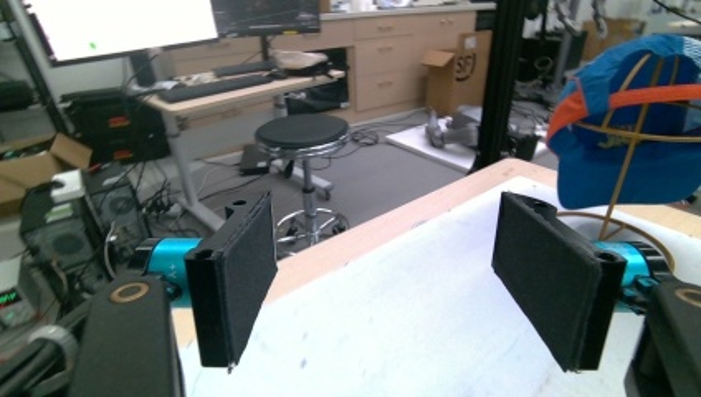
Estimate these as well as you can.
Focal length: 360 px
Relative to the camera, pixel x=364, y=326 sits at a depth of 37.8 cm.
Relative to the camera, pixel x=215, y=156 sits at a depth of 250.1 cm.
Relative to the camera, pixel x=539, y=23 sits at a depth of 347.8 cm.
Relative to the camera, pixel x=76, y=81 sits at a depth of 240.7 cm.
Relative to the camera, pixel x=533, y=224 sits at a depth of 8.8 cm.
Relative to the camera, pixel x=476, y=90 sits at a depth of 297.3 cm.
